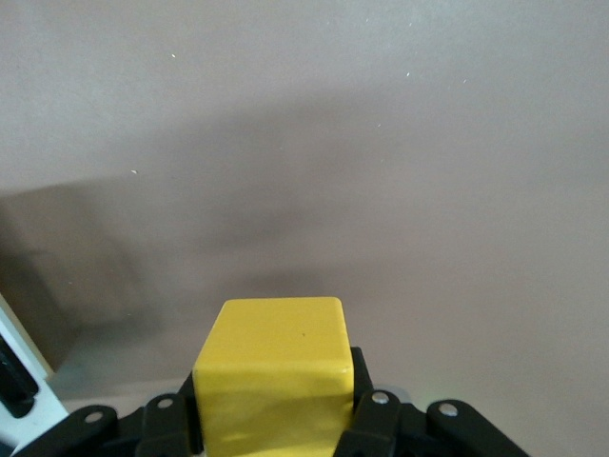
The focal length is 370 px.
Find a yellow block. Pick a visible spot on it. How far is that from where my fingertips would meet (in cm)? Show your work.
Where the fingertips would meet: pixel (282, 364), depth ≈ 16.4 cm
Yellow block: pixel (273, 368), depth ≈ 11.4 cm
Ahead = object depth - fingertip depth = 11.4 - 16.4 = -5.0 cm
Right of the fingertips ≈ 0.0 cm
Down from the fingertips ≈ -1.7 cm
Distance = √(ahead² + right² + down²) = √((-5.0)² + 0.0² + (-1.7)²) = 5.3 cm
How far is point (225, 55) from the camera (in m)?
0.39
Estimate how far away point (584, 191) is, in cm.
40.5
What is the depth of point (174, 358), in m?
0.59
